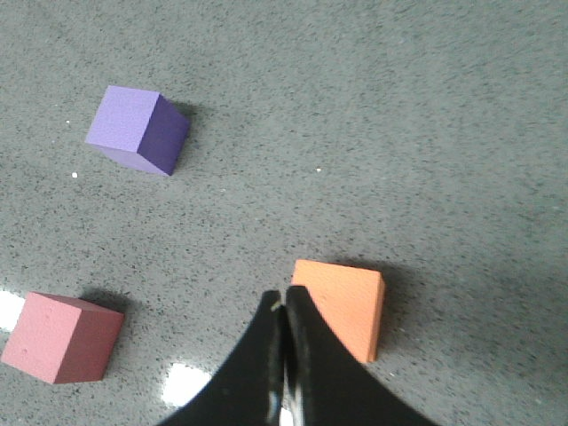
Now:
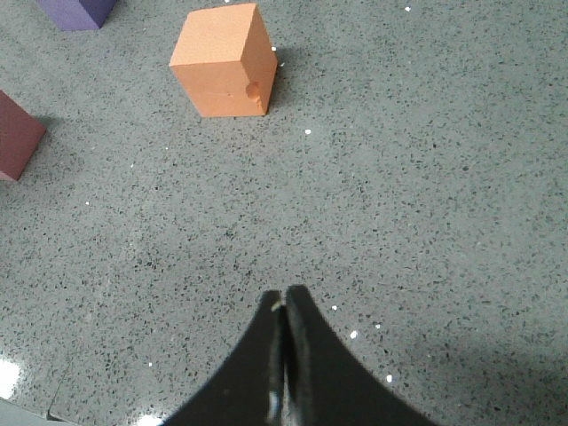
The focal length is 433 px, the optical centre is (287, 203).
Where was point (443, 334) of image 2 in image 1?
out of view
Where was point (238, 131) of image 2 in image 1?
hidden
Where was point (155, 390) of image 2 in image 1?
out of view
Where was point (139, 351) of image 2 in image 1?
out of view
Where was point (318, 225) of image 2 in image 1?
out of view
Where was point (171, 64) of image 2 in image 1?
hidden
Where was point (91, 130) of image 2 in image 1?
[179, 333]
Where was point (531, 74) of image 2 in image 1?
out of view
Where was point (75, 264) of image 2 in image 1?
out of view
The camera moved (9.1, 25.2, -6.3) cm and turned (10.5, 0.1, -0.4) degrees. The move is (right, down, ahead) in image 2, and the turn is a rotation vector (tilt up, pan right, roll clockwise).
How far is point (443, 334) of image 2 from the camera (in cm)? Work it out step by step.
In image 1: out of view, so can't triangulate
Depth ≈ 24.6 cm
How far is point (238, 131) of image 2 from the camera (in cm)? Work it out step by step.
In image 1: hidden, so can't triangulate
Depth ≈ 36.7 cm
